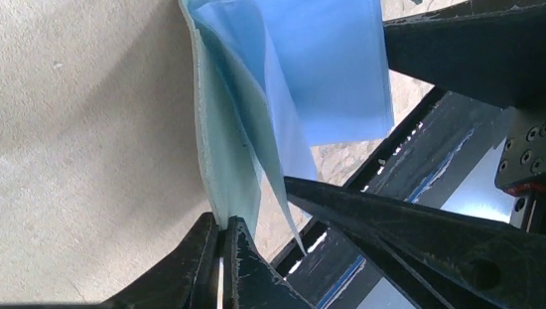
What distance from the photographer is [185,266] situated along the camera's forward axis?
9.3cm

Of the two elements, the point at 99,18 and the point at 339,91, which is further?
the point at 339,91

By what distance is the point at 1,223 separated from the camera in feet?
0.516

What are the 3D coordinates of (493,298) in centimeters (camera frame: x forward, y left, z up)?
(10.7, -5.3, -3.5)

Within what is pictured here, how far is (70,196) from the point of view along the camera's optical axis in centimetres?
17.1

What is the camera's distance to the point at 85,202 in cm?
17.7

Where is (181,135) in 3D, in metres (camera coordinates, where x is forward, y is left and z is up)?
(0.194, 0.043, 0.009)

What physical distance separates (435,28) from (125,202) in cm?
14.7

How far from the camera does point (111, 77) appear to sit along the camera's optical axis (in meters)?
0.162

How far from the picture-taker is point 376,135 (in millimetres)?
206

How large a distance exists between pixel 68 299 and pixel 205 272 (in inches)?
5.20

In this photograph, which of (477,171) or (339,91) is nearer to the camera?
(339,91)

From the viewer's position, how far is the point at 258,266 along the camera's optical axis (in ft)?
0.311

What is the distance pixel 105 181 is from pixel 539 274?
15.5 centimetres

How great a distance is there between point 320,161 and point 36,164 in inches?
6.46

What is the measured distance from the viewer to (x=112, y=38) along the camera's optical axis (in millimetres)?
156

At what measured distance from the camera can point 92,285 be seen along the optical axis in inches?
7.76

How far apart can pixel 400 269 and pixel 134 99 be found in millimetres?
122

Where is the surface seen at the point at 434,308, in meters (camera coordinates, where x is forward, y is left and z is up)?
(0.151, -0.055, -0.053)

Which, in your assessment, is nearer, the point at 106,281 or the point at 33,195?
the point at 33,195

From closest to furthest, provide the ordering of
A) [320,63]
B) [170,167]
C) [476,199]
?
[320,63] → [170,167] → [476,199]

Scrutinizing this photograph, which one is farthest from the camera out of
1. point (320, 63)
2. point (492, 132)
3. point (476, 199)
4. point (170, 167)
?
point (476, 199)

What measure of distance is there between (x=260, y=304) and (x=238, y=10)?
11.4 cm
